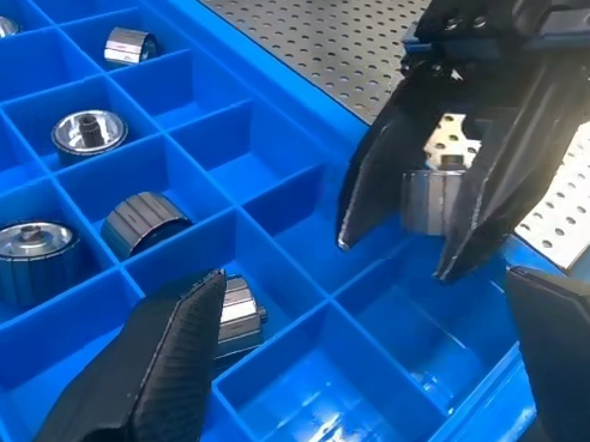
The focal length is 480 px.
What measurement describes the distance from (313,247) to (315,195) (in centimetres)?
2.5

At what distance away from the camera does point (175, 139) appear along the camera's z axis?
225mm

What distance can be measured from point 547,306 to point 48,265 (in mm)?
167

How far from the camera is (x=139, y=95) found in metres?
0.263

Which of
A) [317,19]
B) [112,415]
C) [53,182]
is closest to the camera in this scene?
[112,415]

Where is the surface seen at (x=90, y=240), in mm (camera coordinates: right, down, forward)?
(-79, 8, 184)

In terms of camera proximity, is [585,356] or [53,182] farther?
[53,182]

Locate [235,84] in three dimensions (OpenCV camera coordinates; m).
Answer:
(-0.031, -0.071, 0.247)

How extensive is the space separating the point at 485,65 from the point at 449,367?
118mm

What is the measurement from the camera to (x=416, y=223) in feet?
0.501

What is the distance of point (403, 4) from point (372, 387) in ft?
1.311

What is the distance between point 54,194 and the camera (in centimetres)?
19.7

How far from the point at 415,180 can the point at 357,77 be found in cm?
22.6

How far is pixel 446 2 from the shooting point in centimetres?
16.1

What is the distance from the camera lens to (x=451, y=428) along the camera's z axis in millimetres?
136

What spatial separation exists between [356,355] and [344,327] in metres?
0.012

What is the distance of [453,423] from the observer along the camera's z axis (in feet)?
0.451

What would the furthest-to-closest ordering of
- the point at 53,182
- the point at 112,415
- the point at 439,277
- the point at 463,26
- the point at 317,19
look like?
the point at 317,19, the point at 53,182, the point at 463,26, the point at 439,277, the point at 112,415

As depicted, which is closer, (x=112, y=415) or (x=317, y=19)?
(x=112, y=415)

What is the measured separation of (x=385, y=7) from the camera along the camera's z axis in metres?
0.443

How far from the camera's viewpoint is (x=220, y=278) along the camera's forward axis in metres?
0.098

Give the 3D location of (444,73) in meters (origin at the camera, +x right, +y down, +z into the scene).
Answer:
(0.056, -0.055, 0.173)

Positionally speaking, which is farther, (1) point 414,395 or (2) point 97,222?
(2) point 97,222
